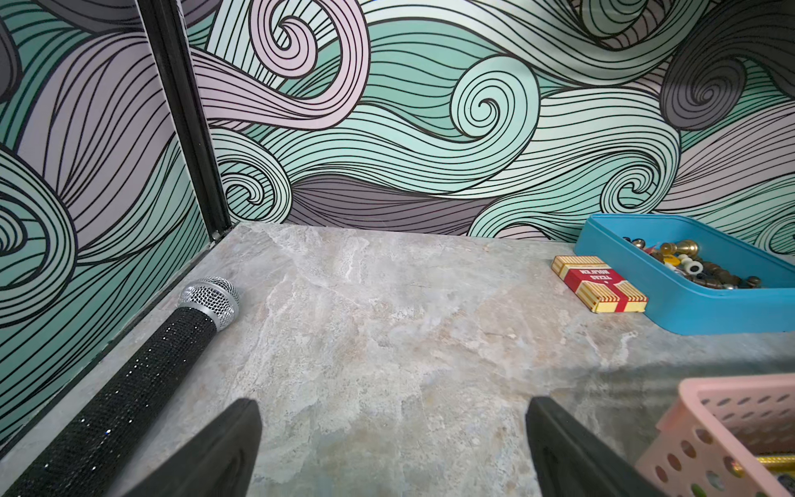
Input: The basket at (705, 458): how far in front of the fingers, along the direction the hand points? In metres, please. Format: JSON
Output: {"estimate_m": 0.027}
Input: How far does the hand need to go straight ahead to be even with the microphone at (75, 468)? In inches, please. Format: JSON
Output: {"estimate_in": 1.0}
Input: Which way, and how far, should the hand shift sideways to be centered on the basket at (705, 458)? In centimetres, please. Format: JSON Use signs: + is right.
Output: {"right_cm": 17.4}
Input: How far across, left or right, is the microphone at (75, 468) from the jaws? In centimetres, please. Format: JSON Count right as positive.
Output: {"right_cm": -17.7}
